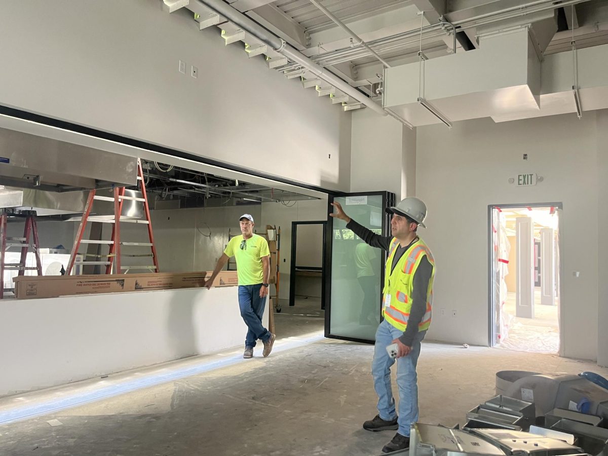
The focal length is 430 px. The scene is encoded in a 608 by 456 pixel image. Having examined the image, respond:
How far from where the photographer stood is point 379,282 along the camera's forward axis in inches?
230

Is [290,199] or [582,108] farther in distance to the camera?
[290,199]

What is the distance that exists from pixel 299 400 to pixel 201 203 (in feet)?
27.0

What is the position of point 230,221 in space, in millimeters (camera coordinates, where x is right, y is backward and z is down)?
(-1871, -11023, -175)

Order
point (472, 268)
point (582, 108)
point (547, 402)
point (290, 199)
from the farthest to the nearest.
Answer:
point (290, 199) → point (472, 268) → point (582, 108) → point (547, 402)

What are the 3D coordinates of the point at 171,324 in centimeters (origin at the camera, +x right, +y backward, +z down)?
(-137, -445, 100)

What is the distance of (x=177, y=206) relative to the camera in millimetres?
11289

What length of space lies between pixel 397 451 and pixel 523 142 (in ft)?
17.4

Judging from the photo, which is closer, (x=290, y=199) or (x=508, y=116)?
(x=508, y=116)

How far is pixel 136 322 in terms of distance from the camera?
4117 mm

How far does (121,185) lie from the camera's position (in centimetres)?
371

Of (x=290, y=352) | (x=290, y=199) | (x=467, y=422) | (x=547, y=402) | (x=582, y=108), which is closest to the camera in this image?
(x=467, y=422)

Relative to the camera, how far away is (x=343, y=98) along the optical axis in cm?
573

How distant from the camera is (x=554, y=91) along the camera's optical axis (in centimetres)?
402

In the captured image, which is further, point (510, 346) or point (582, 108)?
point (510, 346)

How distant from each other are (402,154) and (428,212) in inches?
40.2

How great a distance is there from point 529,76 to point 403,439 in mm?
3030

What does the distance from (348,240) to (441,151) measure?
6.29 feet

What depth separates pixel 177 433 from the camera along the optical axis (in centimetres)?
275

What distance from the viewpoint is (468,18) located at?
3.74 meters

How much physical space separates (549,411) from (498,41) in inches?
116

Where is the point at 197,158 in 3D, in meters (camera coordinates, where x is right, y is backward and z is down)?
(-0.98, -4.00, -0.65)

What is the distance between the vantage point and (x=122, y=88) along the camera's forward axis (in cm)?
331
